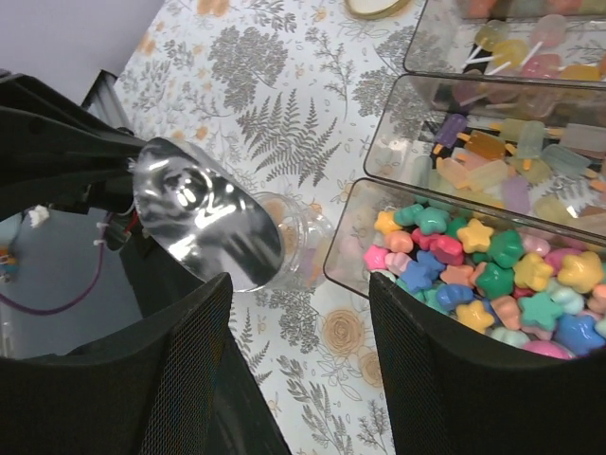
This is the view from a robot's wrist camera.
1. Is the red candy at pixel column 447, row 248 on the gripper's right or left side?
I'm going with right.
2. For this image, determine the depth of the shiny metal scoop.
Around 19.6 cm.
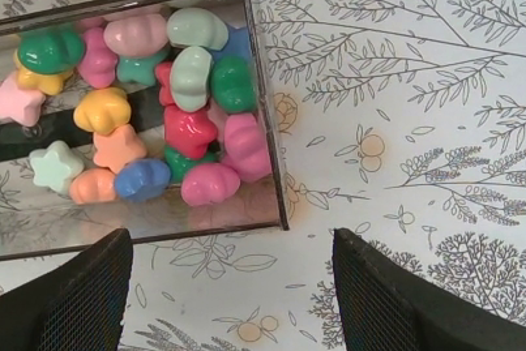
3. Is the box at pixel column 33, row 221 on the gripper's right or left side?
I'm going with left.
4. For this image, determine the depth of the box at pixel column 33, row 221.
Around 24.1 cm.
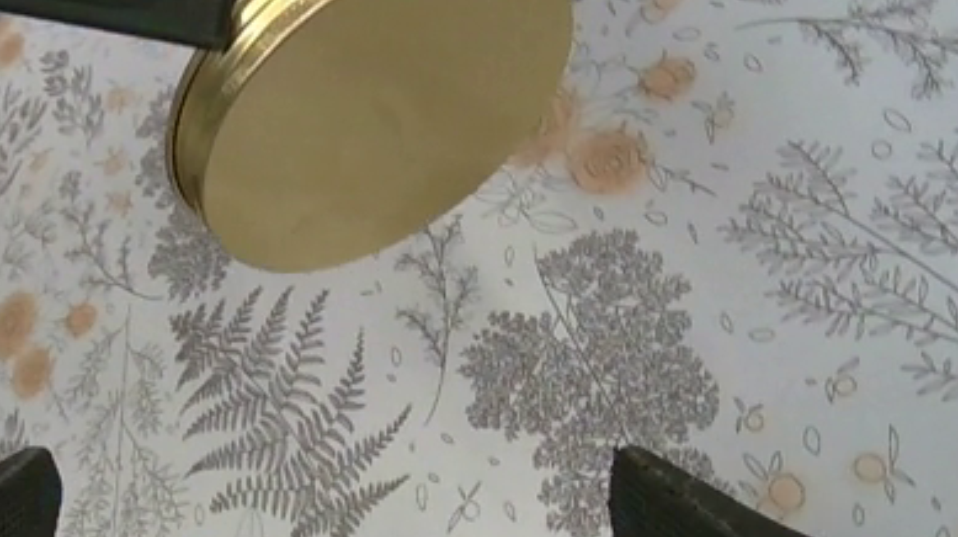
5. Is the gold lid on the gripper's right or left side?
I'm going with right.
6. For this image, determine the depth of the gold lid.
Around 17.0 cm.
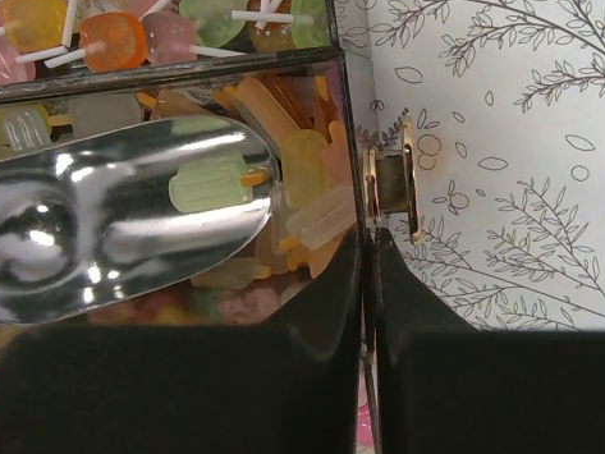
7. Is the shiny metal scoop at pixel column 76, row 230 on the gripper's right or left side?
I'm going with left.
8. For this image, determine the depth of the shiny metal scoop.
Around 16.5 cm.
